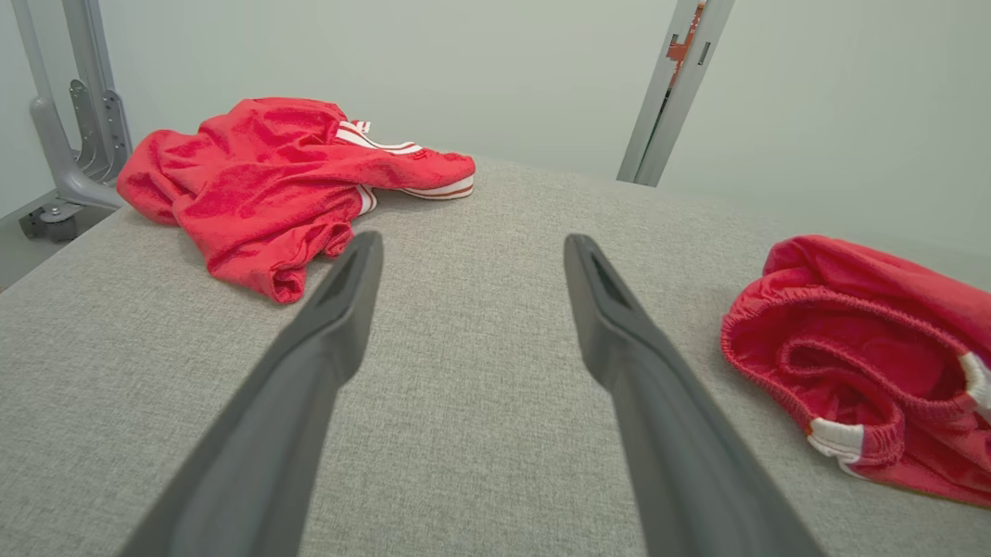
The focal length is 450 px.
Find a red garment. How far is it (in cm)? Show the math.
Pixel: (897, 357)
Endpoints: (866, 477), (934, 272)
Size in the image = sqrt((934 - 866)**2 + (477 - 272)**2) = 216 px
True size ~ 10.8 cm
Depth = focal length * true size / size in the image = 450 * 10.8 / 216 = 22.5 cm
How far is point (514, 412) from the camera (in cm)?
22.6
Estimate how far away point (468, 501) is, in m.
0.192
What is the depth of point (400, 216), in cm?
36.0
